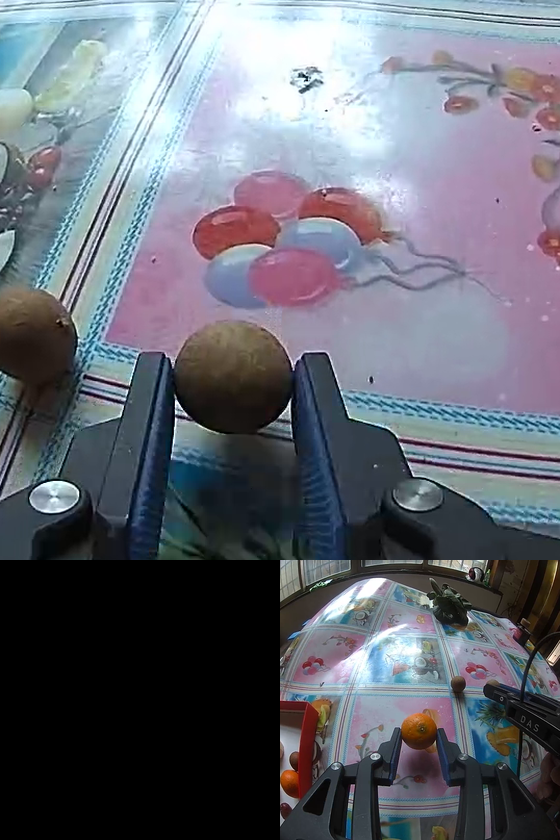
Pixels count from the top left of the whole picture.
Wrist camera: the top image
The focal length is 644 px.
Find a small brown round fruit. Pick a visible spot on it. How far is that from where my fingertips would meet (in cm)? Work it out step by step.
Where the fingertips would meet: pixel (226, 389), depth ≈ 12.9 cm
Small brown round fruit: pixel (234, 375), depth ≈ 11.4 cm
Ahead = object depth - fingertip depth = 11.4 - 12.9 = -1.5 cm
Right of the fingertips ≈ 0.1 cm
Down from the fingertips ≈ -0.7 cm
Distance = sqrt(ahead^2 + right^2 + down^2) = sqrt((-1.5)^2 + 0.1^2 + (-0.7)^2) = 1.7 cm
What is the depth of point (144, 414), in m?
0.10
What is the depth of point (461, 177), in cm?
15.9
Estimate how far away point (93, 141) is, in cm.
19.2
